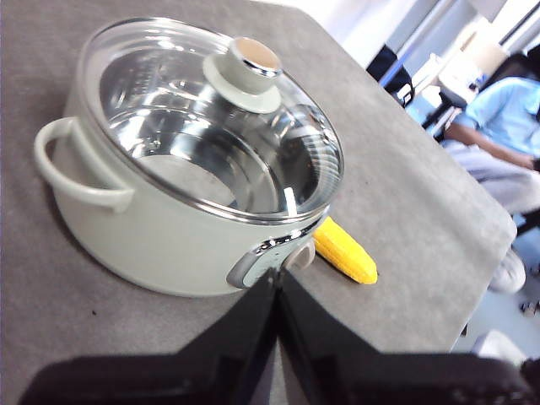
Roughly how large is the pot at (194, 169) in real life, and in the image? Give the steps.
Real span: about 21.2 cm
Edge pixels: (64, 114), (327, 209)
Span in pixels = sqrt((327 - 64)^2 + (209 - 114)^2) = 280 px
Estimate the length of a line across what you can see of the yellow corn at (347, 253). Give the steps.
Real span: about 4.0 cm
Edge pixels: (336, 267), (357, 243)
Span in pixels = sqrt((357 - 336)^2 + (267 - 243)^2) = 32 px
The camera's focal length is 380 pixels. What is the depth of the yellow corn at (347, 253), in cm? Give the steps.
Depth = focal length * real span / span in pixels = 380 * 4.0 / 32 = 47.5 cm
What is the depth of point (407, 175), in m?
0.742
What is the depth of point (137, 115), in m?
0.390
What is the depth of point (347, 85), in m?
0.870
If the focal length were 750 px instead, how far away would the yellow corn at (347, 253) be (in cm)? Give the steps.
Depth = focal length * real span / span in pixels = 750 * 4.0 / 32 = 93.8 cm
